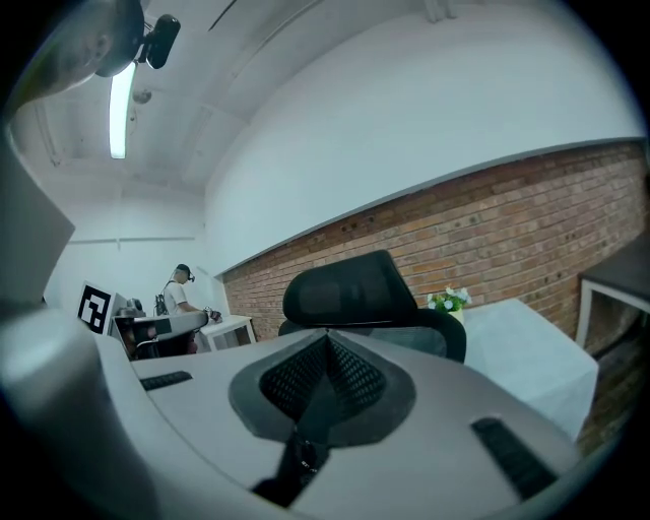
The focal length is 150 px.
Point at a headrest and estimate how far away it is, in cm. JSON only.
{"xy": [360, 289], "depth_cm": 32.3}
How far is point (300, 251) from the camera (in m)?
1.202
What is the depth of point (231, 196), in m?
1.557
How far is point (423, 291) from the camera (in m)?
0.733
